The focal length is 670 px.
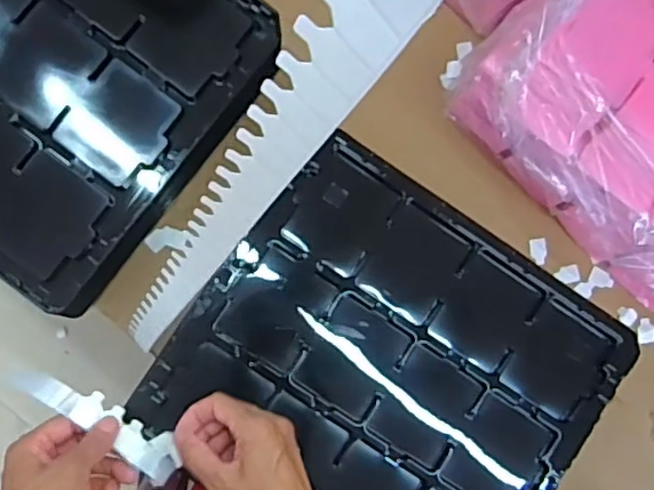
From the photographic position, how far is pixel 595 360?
62.2 centimetres

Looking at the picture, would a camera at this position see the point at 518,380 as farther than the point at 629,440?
No

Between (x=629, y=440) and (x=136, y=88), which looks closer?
(x=136, y=88)

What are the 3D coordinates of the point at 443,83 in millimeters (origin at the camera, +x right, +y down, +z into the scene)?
(122, -167, 727)

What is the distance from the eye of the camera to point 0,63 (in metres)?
0.610

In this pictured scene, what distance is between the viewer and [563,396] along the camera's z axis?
61.7 cm

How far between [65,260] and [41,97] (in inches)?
5.75

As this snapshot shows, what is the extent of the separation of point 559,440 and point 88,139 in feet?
1.680

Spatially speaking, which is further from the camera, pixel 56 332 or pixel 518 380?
pixel 56 332

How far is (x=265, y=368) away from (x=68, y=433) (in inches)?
7.02

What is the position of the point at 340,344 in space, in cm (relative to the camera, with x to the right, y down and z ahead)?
(1.2, 9.4, 61.4)

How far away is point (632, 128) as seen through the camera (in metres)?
0.546

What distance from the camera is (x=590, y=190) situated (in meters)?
0.567

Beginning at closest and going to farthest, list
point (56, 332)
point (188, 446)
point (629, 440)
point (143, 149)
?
point (188, 446) < point (143, 149) < point (629, 440) < point (56, 332)

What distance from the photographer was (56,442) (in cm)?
50.5

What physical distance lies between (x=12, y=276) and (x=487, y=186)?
0.478 metres

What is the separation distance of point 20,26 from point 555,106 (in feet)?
1.533

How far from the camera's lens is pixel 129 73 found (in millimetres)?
618

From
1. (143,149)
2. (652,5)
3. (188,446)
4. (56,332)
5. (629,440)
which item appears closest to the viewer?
(188,446)

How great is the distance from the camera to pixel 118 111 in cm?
61.5

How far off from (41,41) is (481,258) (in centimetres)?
44.3

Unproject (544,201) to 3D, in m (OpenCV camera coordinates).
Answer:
(0.227, -0.043, 0.707)

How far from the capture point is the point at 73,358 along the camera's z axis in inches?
52.97
